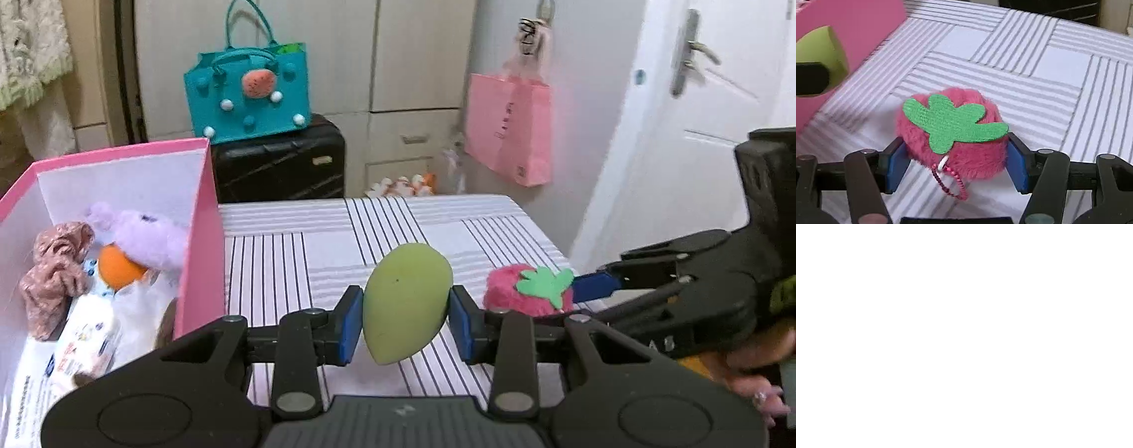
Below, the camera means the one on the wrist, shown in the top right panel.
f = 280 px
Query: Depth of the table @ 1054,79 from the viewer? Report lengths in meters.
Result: 0.264 m or so.
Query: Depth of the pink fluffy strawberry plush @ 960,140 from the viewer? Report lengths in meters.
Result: 0.134 m or so.
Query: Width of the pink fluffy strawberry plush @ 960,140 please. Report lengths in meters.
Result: That'd be about 0.051 m.
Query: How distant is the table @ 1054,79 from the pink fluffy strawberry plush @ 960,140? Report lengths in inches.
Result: Roughly 6.4 in.
